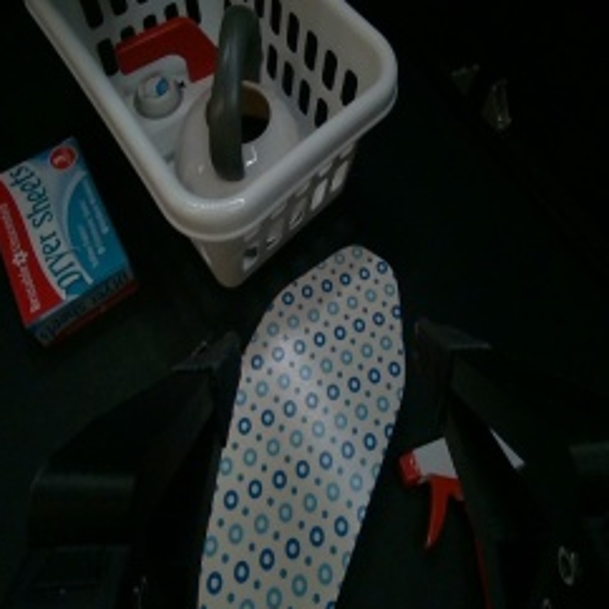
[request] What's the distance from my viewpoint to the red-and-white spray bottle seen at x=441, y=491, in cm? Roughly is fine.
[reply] ~25 cm
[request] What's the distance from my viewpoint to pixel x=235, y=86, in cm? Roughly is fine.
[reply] ~26 cm
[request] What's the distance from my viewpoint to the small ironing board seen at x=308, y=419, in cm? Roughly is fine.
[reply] ~26 cm
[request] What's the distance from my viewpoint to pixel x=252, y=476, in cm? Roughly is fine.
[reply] ~24 cm
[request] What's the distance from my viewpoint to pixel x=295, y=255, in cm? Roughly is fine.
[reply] ~32 cm
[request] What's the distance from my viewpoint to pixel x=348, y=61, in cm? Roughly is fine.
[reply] ~30 cm
